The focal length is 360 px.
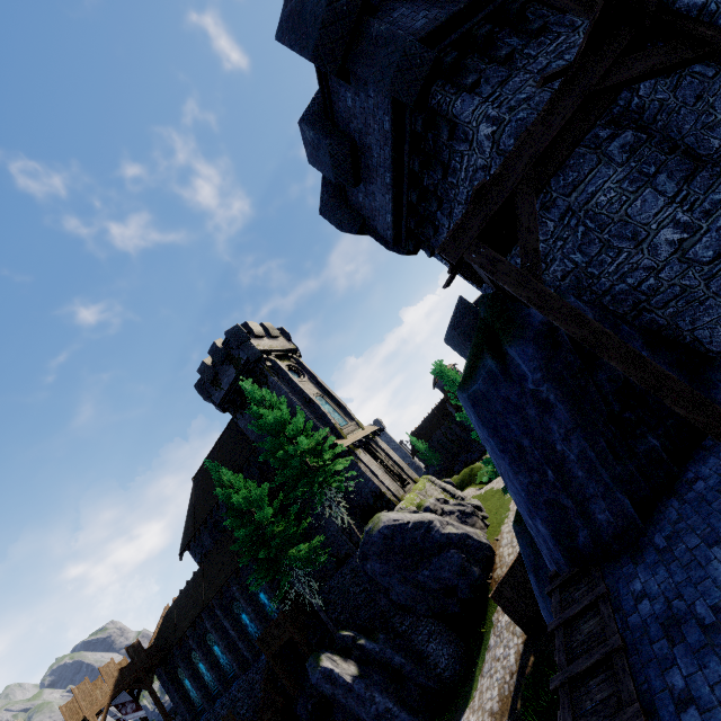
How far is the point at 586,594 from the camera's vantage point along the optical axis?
5.59m

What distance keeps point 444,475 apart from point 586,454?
58990 millimetres

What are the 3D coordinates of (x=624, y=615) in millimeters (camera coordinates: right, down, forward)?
(3412, 3296, 4656)

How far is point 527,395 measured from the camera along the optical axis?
6.48m

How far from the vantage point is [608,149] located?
243 inches

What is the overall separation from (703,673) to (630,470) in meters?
3.07

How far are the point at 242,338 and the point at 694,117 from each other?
29649 mm

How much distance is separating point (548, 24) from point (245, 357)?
27.9 m

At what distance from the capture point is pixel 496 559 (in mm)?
20891

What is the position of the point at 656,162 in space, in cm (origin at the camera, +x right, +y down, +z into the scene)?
(491, -328, 599)

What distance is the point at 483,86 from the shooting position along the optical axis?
6.95 meters

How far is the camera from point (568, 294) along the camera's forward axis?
748 cm

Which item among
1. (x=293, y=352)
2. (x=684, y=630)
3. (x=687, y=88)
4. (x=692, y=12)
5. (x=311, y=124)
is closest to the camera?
(x=684, y=630)

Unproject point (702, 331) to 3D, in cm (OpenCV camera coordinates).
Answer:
(618, -52, 651)

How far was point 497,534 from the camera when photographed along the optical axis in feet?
74.2

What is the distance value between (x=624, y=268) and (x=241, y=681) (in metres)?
38.1

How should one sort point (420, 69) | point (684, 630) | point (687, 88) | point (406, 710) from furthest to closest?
point (406, 710), point (420, 69), point (687, 88), point (684, 630)

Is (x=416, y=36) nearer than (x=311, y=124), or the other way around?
(x=416, y=36)

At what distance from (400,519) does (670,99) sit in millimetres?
20753

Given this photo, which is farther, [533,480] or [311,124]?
[311,124]

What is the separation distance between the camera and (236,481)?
23.9 meters

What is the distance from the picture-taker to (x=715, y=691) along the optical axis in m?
3.18

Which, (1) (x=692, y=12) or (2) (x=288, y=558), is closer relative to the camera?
(1) (x=692, y=12)
